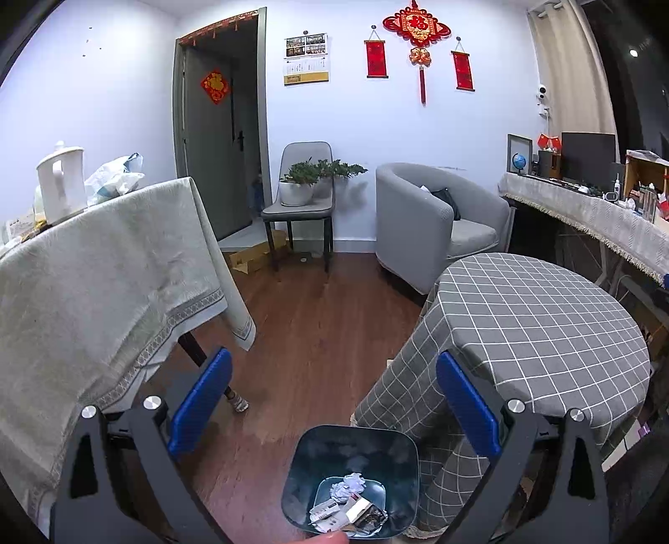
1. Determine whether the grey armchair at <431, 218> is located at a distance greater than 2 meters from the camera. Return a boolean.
False
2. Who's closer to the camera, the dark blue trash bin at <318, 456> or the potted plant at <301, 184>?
The dark blue trash bin
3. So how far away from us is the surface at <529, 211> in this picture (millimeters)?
1326 millimeters
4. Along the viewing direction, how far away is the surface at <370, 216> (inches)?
70.6 inches
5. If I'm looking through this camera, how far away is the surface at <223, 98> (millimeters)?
1933 millimeters
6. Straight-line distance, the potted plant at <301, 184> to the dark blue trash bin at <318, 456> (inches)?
51.1 inches
